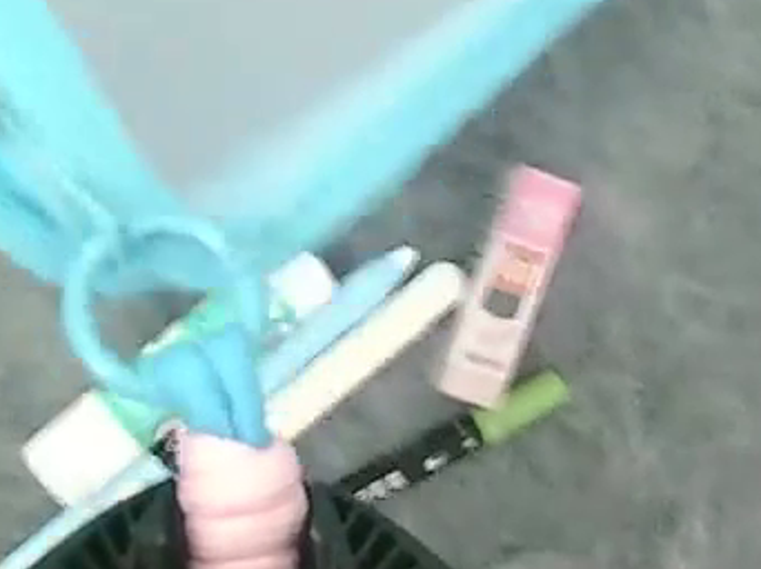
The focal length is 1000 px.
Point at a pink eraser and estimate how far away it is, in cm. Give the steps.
Location: (521, 252)
Endpoints: (468, 400), (550, 175)
Size in pixels = √((550 - 468)² + (400 - 175)²) = 239 px
True size ≈ 6.1 cm
Distance = focal length · true size / size in pixels = 1000 · 6.1 / 239 = 25.5 cm
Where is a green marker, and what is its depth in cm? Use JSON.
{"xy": [477, 430], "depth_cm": 26.4}
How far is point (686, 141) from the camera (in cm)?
26.7
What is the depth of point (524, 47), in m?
0.254
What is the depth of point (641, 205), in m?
0.267
